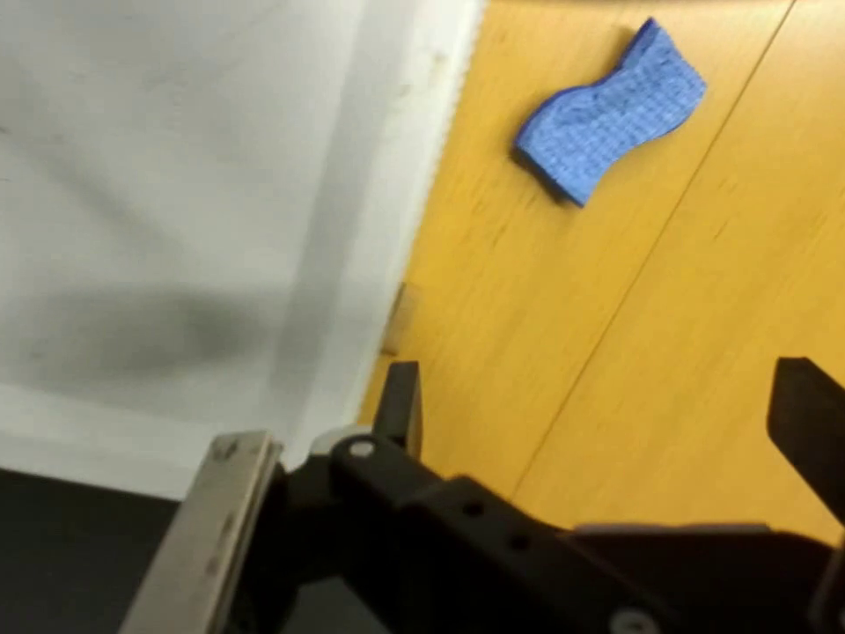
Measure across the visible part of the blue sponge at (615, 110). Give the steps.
Real span ≈ 11.3 cm
Endpoints: (540, 173), (683, 55)
Span in pixels = √((683 − 540)² + (173 − 55)²) = 185 px
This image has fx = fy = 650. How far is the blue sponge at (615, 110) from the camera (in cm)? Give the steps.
Distance = focal length × real span ÷ span in pixels = 650 × 11.3 ÷ 185 = 39.7 cm
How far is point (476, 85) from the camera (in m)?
0.405
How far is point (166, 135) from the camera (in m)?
0.251
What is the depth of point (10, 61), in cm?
23.5
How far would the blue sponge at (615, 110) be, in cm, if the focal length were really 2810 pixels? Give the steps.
Distance = focal length × real span ÷ span in pixels = 2810 × 11.3 ÷ 185 = 171.6 cm
